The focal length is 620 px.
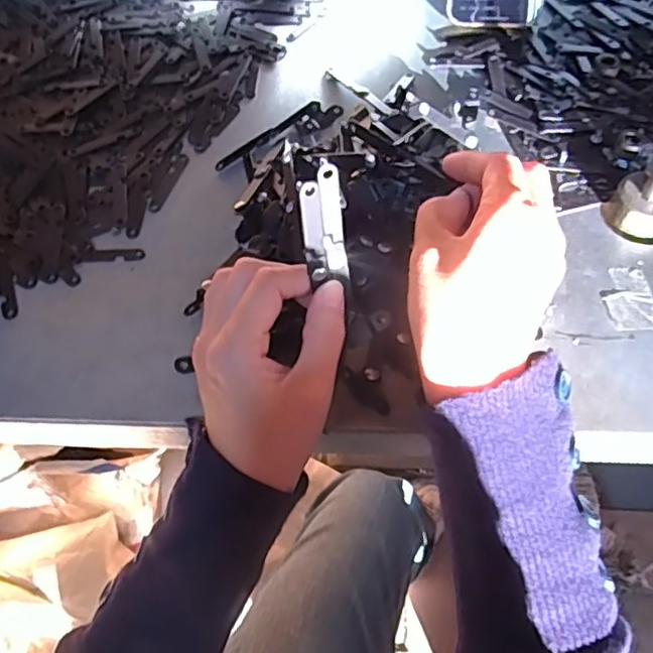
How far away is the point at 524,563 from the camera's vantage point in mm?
254

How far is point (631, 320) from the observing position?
0.35 metres

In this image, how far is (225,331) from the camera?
0.27 metres

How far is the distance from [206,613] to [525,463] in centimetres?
17.5

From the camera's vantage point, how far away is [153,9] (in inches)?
20.11

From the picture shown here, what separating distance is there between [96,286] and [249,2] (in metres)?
0.30

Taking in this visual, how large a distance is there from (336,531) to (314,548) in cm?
2.6

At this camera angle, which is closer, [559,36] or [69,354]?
[69,354]

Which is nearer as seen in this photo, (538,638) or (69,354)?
(538,638)

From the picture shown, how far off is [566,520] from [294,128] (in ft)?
1.00

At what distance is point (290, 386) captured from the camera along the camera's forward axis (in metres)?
0.27

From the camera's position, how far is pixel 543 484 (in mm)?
262

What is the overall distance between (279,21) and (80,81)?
0.17 metres

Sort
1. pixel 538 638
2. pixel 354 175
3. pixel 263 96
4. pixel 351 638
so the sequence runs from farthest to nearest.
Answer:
pixel 351 638 → pixel 263 96 → pixel 354 175 → pixel 538 638

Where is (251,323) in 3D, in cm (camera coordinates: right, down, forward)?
(-3.2, -0.1, 26.5)

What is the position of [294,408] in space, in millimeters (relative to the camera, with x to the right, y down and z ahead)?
(-14, 36, 272)

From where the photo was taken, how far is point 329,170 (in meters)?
0.24

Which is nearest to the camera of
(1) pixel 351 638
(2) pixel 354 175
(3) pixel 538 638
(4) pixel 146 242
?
(3) pixel 538 638

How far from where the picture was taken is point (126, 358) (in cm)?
34.4

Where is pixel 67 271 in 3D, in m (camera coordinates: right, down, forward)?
(-0.160, -0.034, 0.380)

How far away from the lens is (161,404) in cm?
33.0

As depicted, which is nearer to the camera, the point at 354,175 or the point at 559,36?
the point at 354,175

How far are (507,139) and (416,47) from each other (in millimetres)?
121
